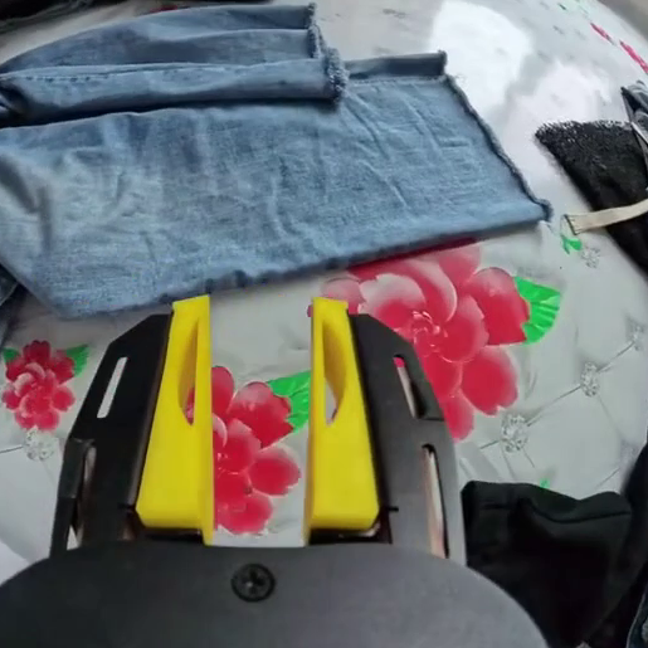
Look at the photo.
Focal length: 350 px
> Check if the spot at <422, 160> is closer to camera than the point at <515, 58>.
yes
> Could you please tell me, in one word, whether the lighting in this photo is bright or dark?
Bright
> How far is the spot at <529, 193> from where the picture was taken? Round it.
40 centimeters
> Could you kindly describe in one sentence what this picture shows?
A black gripper with yellow fingers is held over a pale surface with a red floral pattern, where a blue denim garment and some dark items are lying.
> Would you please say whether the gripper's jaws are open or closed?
They are open.
> What's the range from the camera to the spot at <191, 583>? Round it.
4 centimeters
> nearer the camera? the spot at <126, 193> or the spot at <422, 34>
the spot at <126, 193>
